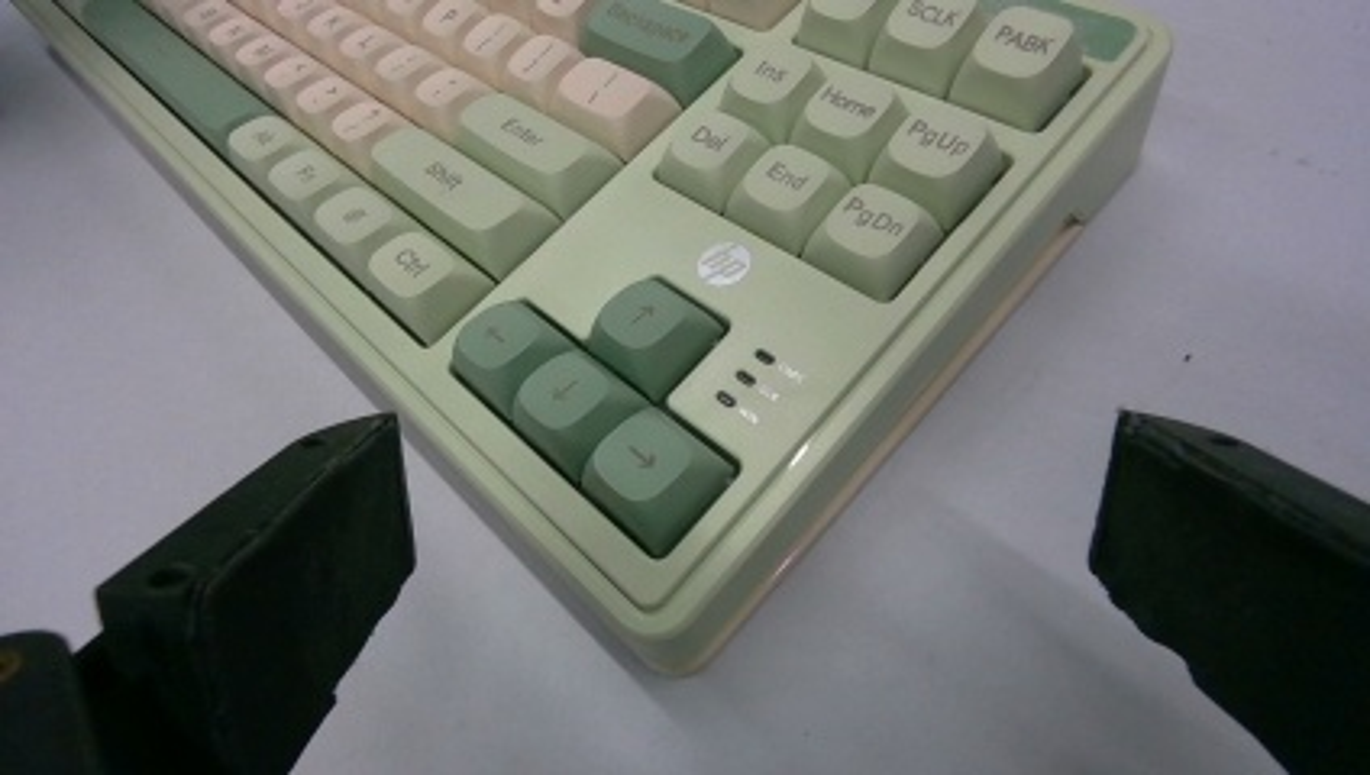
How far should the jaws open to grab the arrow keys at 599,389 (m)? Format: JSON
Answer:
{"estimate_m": 0.016}
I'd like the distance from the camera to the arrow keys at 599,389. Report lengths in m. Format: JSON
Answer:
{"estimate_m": 0.115}
